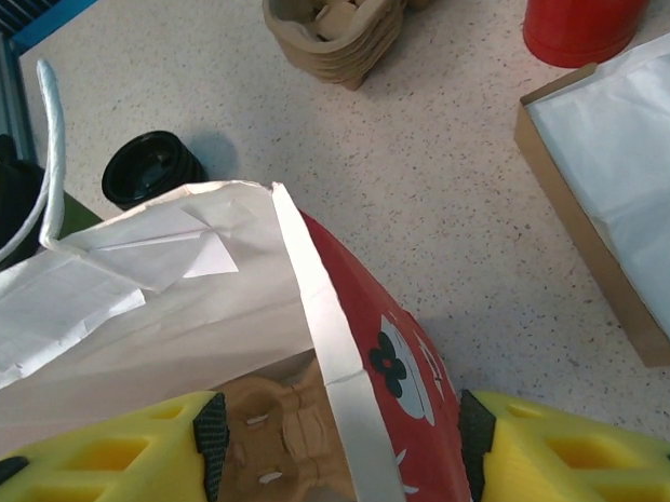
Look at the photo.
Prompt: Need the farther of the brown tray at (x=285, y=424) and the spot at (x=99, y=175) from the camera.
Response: The spot at (x=99, y=175)

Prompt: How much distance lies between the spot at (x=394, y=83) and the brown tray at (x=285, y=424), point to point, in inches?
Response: Approx. 12.9 in

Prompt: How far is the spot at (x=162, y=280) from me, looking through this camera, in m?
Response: Approx. 0.165 m

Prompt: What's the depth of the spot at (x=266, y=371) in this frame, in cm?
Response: Approx. 32.6 cm

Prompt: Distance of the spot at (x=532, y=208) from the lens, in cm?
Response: Approx. 34.4 cm

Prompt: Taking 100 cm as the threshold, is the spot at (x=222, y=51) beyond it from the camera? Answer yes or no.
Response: No

